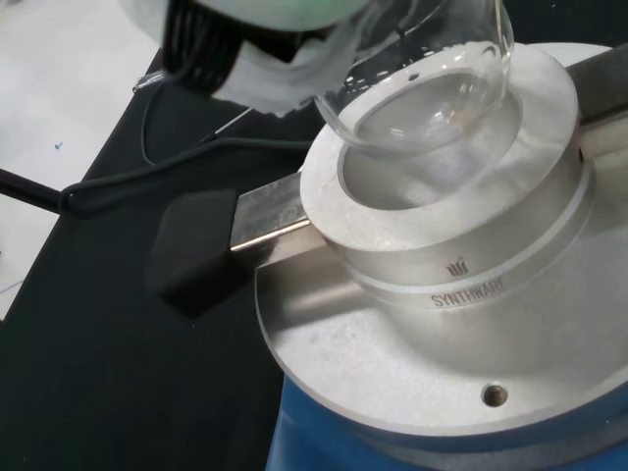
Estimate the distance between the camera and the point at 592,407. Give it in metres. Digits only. 0.130
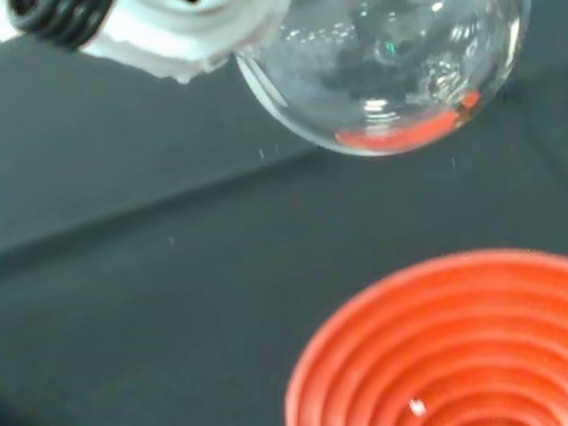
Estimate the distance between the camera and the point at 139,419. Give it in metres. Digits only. 0.322
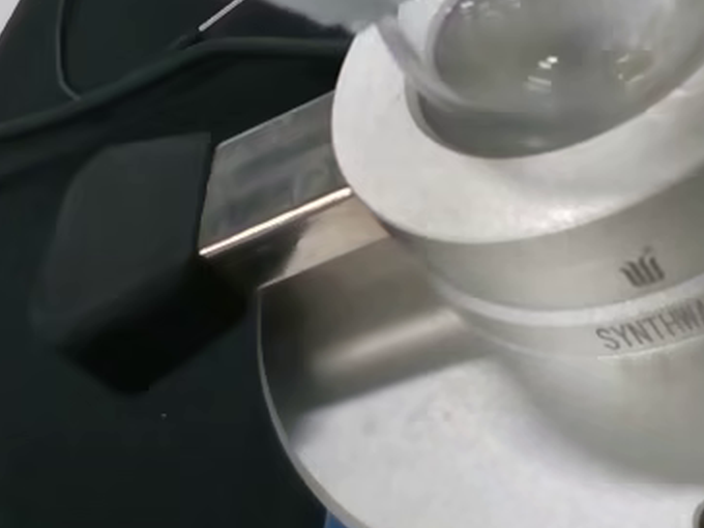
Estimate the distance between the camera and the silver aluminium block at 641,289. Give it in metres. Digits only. 0.143
